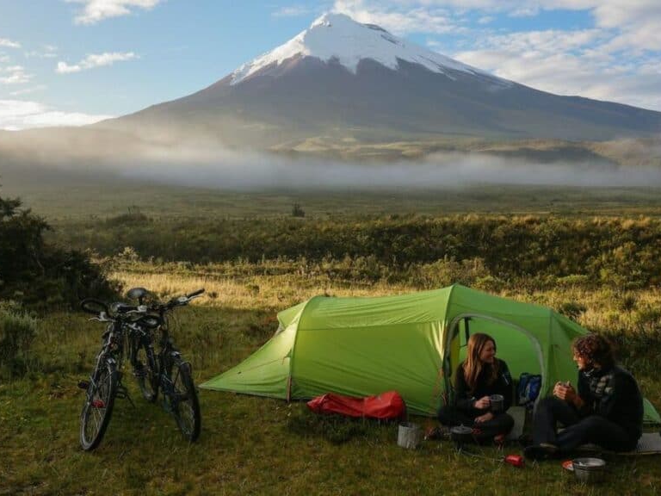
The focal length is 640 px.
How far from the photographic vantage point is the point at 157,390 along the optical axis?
24.2 feet

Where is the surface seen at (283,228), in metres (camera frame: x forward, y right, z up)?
(30.32, -2.23, 0.92)

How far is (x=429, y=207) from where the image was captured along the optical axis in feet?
198

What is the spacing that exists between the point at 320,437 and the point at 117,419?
2305 millimetres

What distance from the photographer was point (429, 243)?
85.4ft

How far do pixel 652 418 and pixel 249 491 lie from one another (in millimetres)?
4702

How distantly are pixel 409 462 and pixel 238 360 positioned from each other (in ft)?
15.0

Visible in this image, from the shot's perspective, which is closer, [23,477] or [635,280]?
[23,477]

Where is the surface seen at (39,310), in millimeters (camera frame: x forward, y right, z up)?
(14014, -6436, -1378)

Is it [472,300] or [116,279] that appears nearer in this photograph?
[472,300]

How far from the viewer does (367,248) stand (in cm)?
2637

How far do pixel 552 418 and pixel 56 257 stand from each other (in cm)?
1340

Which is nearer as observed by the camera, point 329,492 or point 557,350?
point 329,492

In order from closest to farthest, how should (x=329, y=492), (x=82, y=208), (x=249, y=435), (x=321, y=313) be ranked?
(x=329, y=492) < (x=249, y=435) < (x=321, y=313) < (x=82, y=208)

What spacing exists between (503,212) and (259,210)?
22.4 metres

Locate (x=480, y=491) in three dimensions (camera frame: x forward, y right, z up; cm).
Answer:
(557, 130, -211)

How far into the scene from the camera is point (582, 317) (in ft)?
41.1

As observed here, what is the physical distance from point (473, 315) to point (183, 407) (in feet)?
11.4

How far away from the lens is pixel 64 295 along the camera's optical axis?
48.5ft

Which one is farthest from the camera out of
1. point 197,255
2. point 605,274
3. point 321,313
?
point 197,255

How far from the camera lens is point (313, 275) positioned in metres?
21.6

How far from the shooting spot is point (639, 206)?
180 ft

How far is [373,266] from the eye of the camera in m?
23.5
